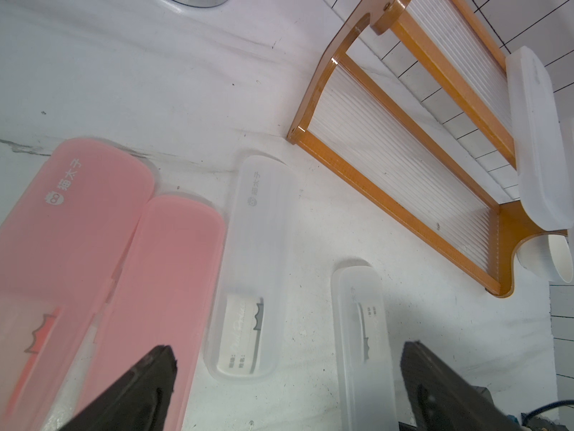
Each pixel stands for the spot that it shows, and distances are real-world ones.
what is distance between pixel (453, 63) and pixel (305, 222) 21.6 cm.
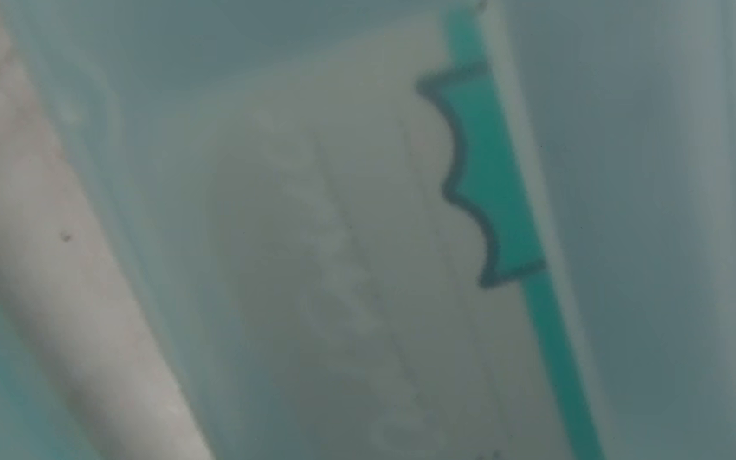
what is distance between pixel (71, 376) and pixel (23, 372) 0.7 cm.
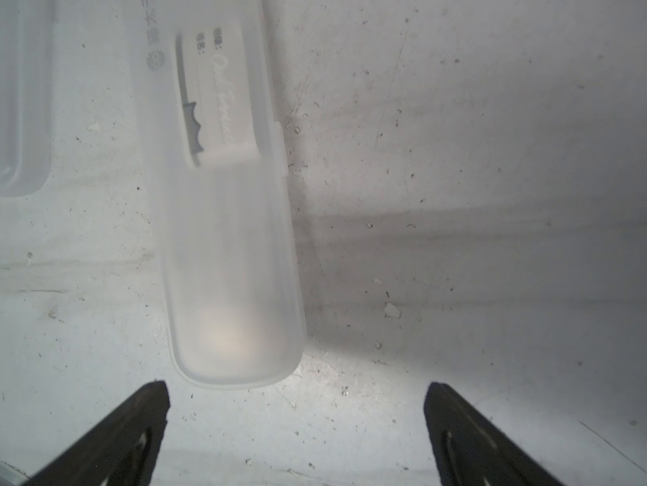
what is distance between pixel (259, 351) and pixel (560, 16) 21.1 cm.
